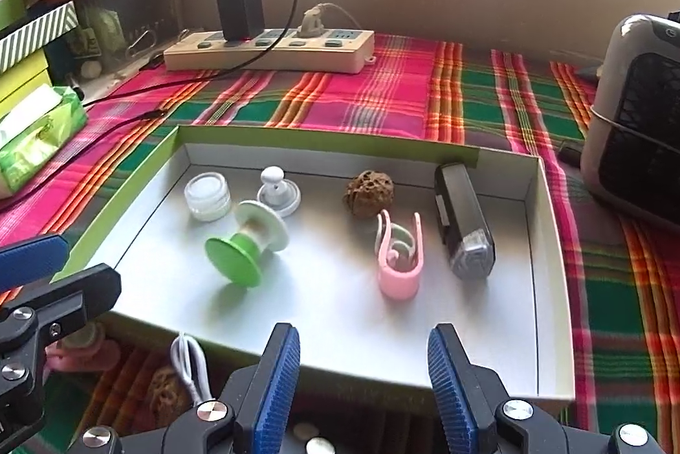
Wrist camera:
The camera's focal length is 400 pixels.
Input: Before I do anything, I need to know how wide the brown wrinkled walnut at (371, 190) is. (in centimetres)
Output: 3 centimetres.
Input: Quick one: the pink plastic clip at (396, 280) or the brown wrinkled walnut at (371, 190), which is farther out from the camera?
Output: The brown wrinkled walnut.
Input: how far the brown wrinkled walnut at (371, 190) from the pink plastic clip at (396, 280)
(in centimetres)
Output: 6 centimetres.
